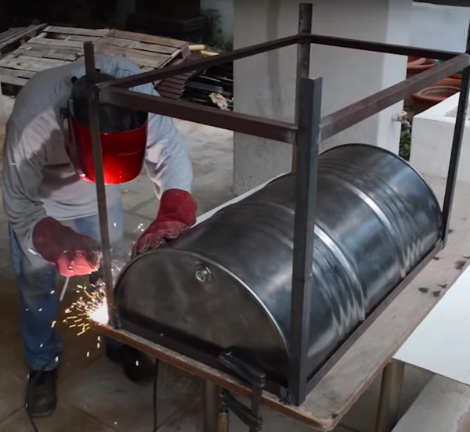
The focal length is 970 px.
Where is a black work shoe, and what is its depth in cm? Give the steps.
Pixel: (131, 362)
Endpoints: (106, 344), (152, 377)
Size in pixels = sqrt((152 - 106)**2 + (377 - 344)**2) = 57 px
Real size ~ 21.2 cm
Depth = focal length * real size / size in pixels = 970 * 21.2 / 57 = 360.8 cm
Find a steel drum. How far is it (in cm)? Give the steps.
Pixel: (258, 264)
Endpoints: (122, 327), (435, 198)
Size in pixels = sqrt((435 - 122)**2 + (327 - 198)**2) = 339 px
Real size ~ 85.5 cm
Depth = focal length * real size / size in pixels = 970 * 85.5 / 339 = 244.6 cm
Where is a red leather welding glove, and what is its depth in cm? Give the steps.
Pixel: (66, 248)
Endpoints: (34, 228), (98, 268)
Size in pixels = sqrt((98 - 34)**2 + (268 - 228)**2) = 75 px
Real size ~ 22.4 cm
Depth = focal length * real size / size in pixels = 970 * 22.4 / 75 = 289.7 cm
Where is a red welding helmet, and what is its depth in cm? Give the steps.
Pixel: (111, 134)
Endpoints: (72, 78), (132, 178)
Size in pixels = sqrt((132 - 72)**2 + (178 - 78)**2) = 117 px
Real size ~ 32.8 cm
Depth = focal length * real size / size in pixels = 970 * 32.8 / 117 = 271.9 cm
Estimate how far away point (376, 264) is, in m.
2.574
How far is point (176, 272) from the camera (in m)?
2.390
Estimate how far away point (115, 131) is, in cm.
267.8
